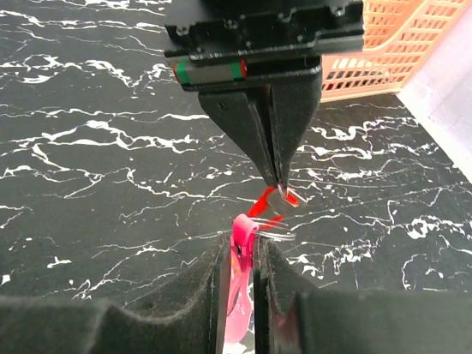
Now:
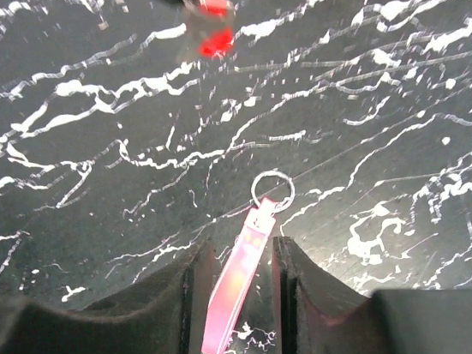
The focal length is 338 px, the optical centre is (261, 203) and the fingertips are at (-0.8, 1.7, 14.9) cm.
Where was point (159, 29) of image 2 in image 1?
[174, 113]
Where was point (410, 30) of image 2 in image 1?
[329, 164]
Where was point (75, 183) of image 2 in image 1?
[85, 186]
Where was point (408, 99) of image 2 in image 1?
[325, 200]
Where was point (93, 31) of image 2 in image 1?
[126, 98]
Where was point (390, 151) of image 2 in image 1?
[312, 226]
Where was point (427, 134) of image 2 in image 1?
[335, 222]
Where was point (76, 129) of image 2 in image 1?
[96, 151]
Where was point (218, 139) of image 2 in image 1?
[202, 188]
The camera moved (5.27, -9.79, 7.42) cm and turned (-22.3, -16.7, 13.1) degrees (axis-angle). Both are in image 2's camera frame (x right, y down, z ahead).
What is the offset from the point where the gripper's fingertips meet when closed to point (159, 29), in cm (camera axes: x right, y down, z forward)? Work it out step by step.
In image 1: (174, 113)
Lens distortion: small
With the camera's turn undone = (174, 113) rotated by (22.3, 16.7, -13.1) degrees = (231, -29)
Parallax in x = 231 - 159 = 72 px
Pixels from centre = 231 - 261 = -30 px
Depth = (focal length × move right - pixels from centre × move ahead) / parallax = (338 × 5.27 - (-30) × 7.42) / 72 = (1781.26 - (-222.6)) / 72 = 2003.86 / 72 = 27.8 cm
Right of the camera ≈ -8.4 cm
Down from the camera ≈ -14.5 cm
Offset = (right, down, depth) - fingertips = (-8.4, -14.5, 27.8) - (-0.8, 1.7, 14.9) = (-7.6, -16.2, 12.9) cm
Between the fingers? no
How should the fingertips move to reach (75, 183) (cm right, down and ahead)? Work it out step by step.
In image 1: (85, 186)
Lens distortion: small
With the camera's turn undone = (85, 186) rotated by (22.3, 16.7, -13.1) degrees = (174, 84)
Parallax in x = 174 - 75 = 99 px
Pixels from centre = 174 - 261 = -87 px
Depth = (focal length × move right - pixels from centre × move ahead) / parallax = (338 × 5.27 - (-87) × 7.42) / 99 = (1781.26 - (-645.54)) / 99 = 2426.8 / 99 = 24.5 cm
Right of the camera = (x - centre x) × depth / focal length = (75 - 261) × 24.5 / 338 = -13.5 cm
Down from the camera = (y - centre y) × depth / focal length = (183 - 203) × 24.5 / 338 = -1.4 cm
Offset = (right, down, depth) - fingertips = (-13.5, -1.4, 24.5) - (-0.8, 1.7, 14.9) = (-12.7, -3.1, 9.6) cm
Between the fingers? no
